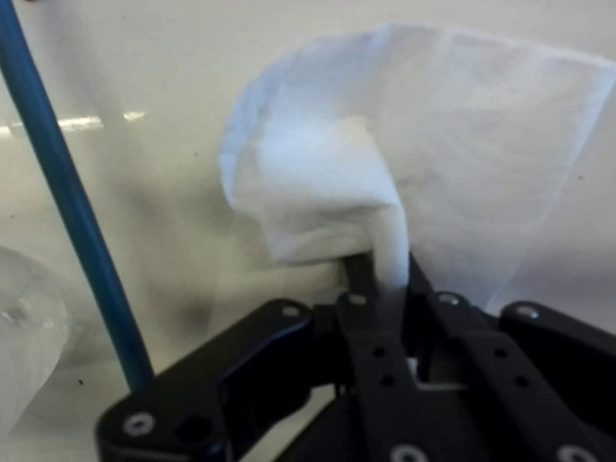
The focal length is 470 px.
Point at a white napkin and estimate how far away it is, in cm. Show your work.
Location: (471, 128)
Opposite edges: (231, 112), (562, 186)
Size in pixels = sqrt((562 - 231)^2 + (186 - 112)^2) = 339 px
Actual size ≈ 11.5 cm
Depth = focal length * actual size / size in pixels = 470 * 11.5 / 339 = 15.9 cm
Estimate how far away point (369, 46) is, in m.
0.14
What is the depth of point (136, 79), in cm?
14.9
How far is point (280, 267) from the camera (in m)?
0.17
